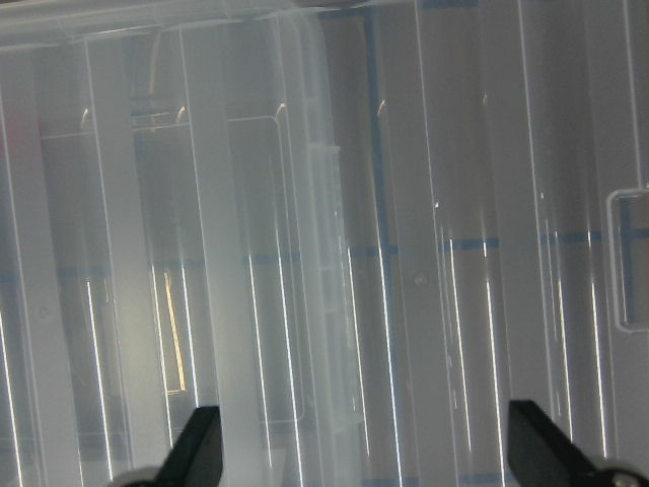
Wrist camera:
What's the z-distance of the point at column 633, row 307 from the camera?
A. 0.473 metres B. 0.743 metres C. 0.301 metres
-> A.
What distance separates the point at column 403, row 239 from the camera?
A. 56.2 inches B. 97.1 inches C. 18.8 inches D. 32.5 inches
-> C.
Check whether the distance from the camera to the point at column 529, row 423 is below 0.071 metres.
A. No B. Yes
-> A.
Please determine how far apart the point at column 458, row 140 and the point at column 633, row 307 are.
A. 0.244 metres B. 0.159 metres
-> A.
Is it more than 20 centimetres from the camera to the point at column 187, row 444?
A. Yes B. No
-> B.
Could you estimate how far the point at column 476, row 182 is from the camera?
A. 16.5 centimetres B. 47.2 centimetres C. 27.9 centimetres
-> B.
